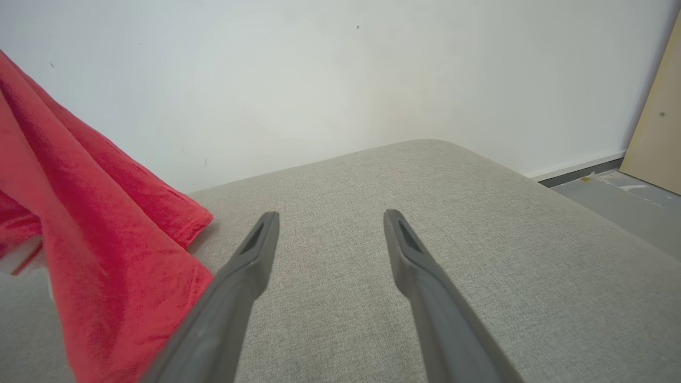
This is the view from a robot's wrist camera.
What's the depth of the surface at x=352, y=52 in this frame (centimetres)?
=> Its depth is about 53.0 cm.
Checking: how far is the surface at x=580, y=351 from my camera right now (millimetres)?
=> It's roughly 149 mm from the lens.
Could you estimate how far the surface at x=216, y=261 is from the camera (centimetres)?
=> The surface at x=216, y=261 sits about 25.1 cm away.
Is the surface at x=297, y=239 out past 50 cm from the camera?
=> No.
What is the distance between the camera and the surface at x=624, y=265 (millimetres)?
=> Depth: 192 mm.
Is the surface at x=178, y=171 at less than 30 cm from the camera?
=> No.
